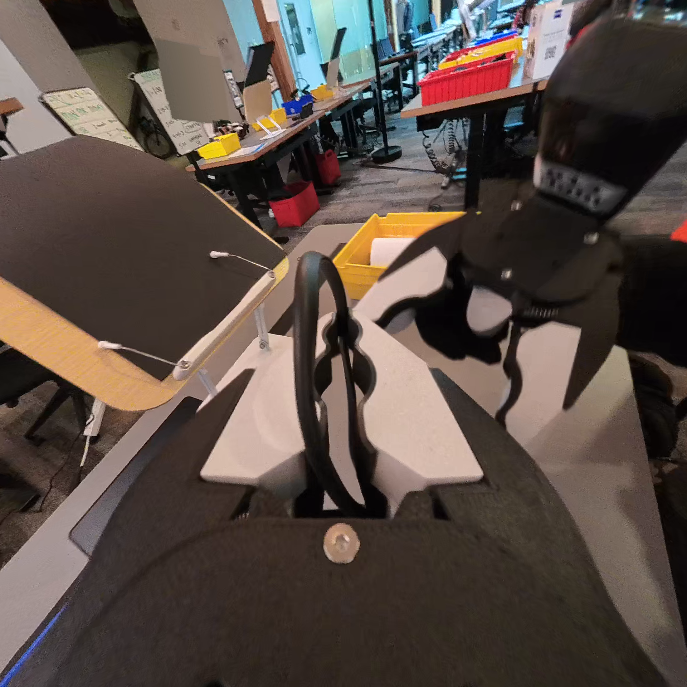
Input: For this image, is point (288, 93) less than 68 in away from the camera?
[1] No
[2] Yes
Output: 1
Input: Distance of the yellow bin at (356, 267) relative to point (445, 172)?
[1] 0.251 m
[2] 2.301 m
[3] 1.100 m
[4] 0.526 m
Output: 2
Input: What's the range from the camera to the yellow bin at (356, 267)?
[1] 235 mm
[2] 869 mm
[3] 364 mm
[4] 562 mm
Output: 4
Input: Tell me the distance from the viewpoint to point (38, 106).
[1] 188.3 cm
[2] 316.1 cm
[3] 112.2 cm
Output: 2
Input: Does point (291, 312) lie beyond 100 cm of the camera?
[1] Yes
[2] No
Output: 2
